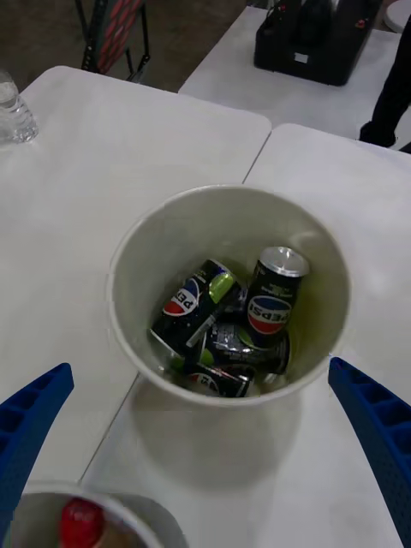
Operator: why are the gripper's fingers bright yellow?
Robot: they're not yellow, the gripper's fingers are blue.
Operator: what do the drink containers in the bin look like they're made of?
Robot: they look like they're made of metal, probably aluminum.
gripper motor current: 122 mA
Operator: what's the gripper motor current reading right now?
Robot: the gripper motor current is 122 mA.
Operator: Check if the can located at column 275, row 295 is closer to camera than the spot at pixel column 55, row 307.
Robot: yep
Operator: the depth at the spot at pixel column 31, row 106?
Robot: 78.8 cm
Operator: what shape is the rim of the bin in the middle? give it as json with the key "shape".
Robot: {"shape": "round"}
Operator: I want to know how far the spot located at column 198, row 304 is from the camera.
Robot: 35.2 cm
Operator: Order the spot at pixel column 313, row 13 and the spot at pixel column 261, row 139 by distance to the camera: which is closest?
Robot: the spot at pixel column 261, row 139
